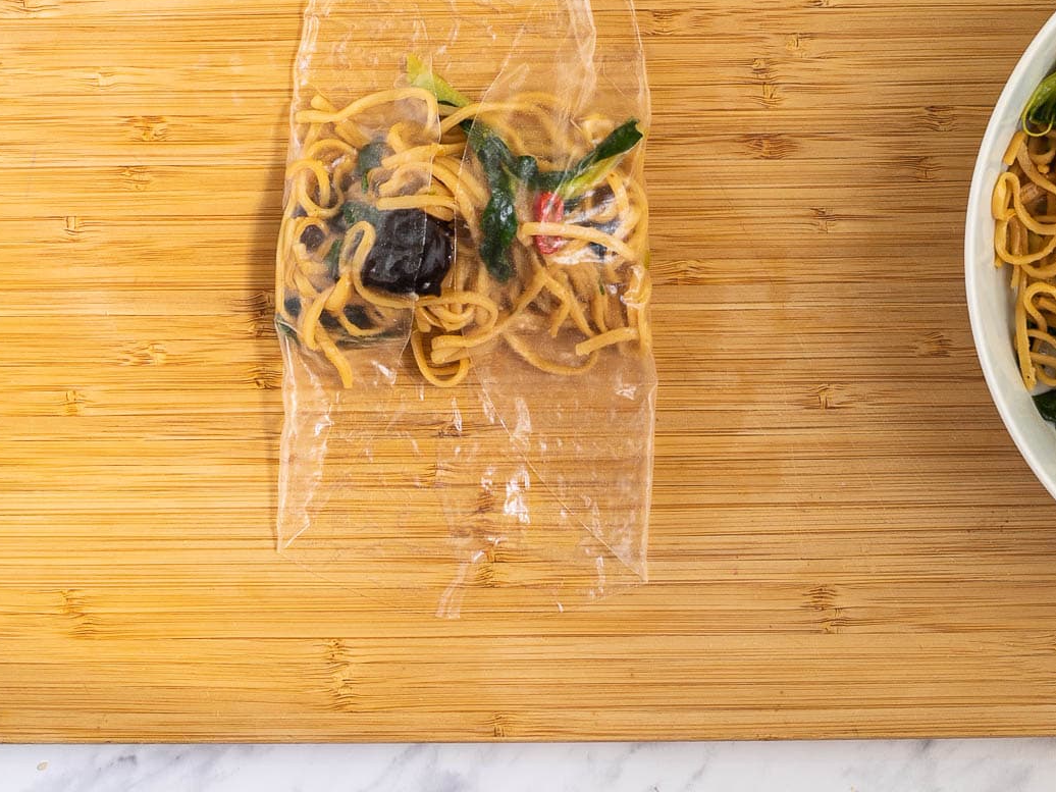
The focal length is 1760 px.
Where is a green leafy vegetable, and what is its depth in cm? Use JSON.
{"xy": [497, 203], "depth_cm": 49.2}
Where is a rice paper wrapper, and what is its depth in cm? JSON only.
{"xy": [527, 230], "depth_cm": 48.9}
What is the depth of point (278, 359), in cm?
51.7
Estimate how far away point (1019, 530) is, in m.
0.51
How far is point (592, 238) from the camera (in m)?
0.49
